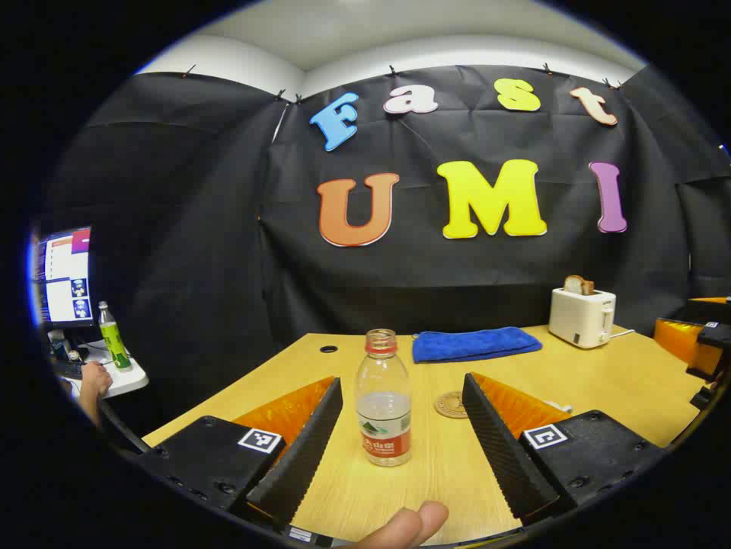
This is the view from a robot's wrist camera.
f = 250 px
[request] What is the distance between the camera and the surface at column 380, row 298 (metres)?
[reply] 0.734
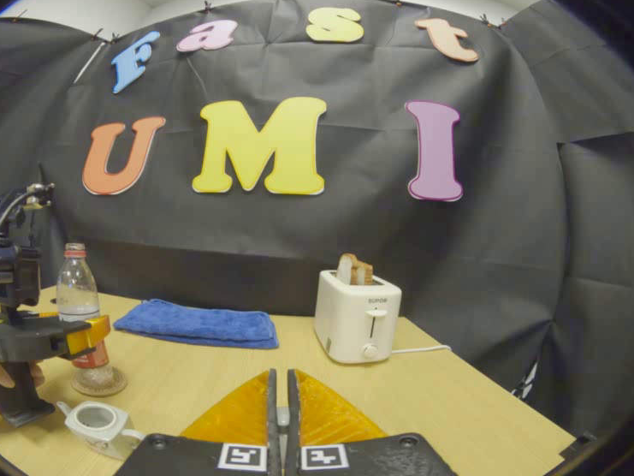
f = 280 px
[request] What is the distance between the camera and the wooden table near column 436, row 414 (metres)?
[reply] 0.275
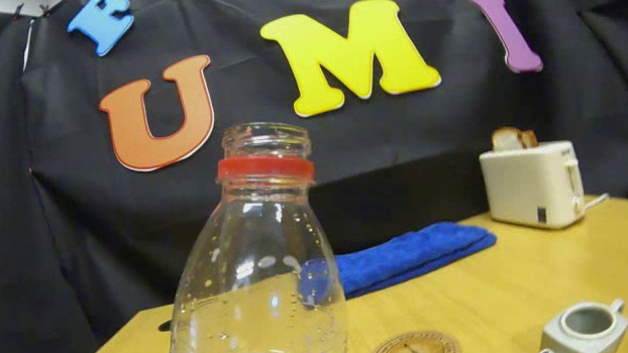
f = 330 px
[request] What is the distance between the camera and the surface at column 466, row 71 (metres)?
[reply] 0.634
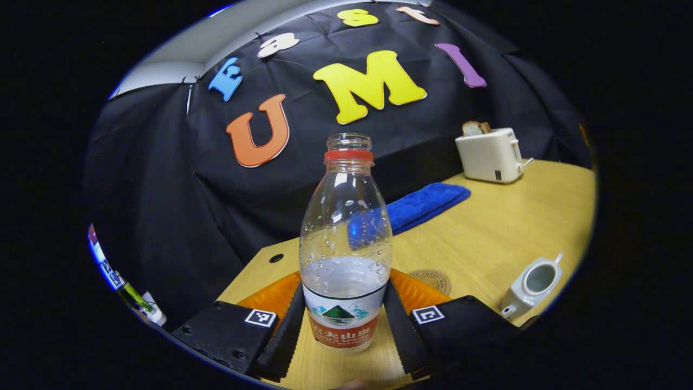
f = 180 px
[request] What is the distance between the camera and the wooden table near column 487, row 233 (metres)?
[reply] 0.207
